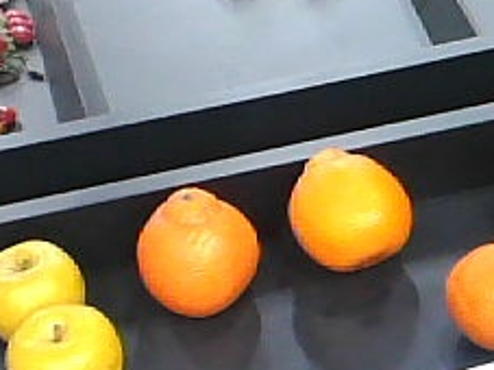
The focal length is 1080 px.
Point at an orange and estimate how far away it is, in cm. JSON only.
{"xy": [349, 210], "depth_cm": 79.0}
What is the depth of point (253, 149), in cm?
96.2
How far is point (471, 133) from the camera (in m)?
0.869
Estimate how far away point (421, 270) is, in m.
0.838
